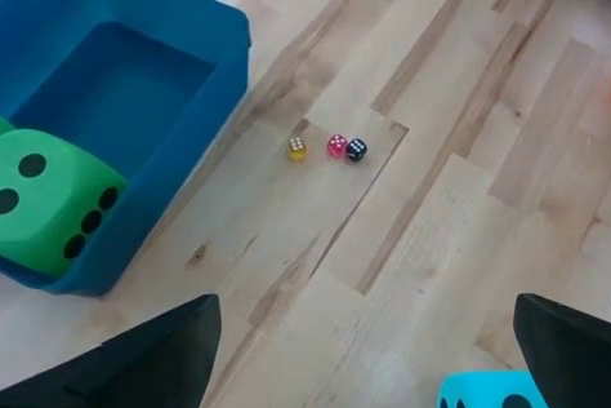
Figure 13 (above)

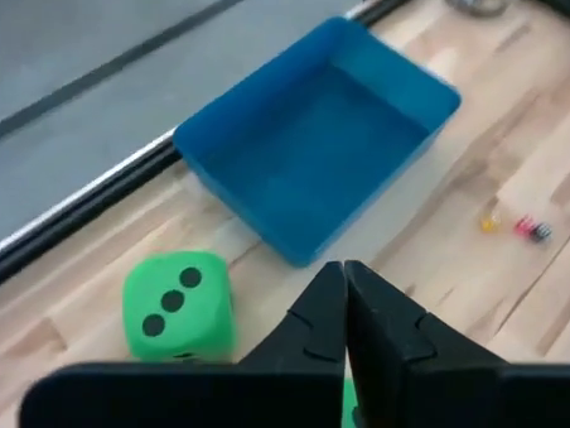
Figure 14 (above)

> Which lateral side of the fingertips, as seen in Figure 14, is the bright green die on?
left
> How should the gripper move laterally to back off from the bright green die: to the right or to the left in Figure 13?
right
